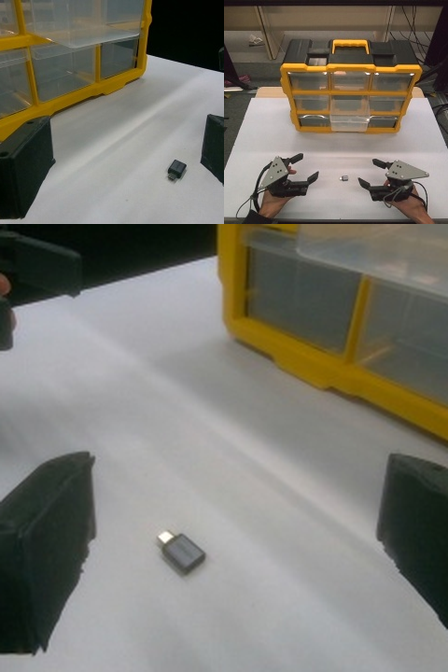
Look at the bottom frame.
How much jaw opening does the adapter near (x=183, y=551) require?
I'd estimate 1.6 cm.
